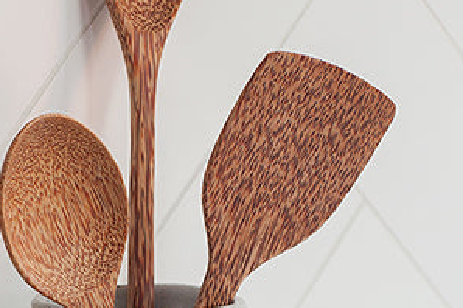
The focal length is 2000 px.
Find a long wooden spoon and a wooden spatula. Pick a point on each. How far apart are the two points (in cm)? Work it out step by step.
Long wooden spoon: at (140, 19), depth ≈ 98.7 cm
Wooden spatula: at (285, 162), depth ≈ 93.8 cm
Difference across the image ≈ 9.8 cm
Depth difference = 98.7 − 93.8 = 4.9 cm
Straight-line distance = √(difference across the image² + depth difference²) = √(9.8² + 4.9²) = 11.0 cm
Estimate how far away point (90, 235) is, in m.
0.943
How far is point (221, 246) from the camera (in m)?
0.933
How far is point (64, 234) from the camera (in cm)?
93.4
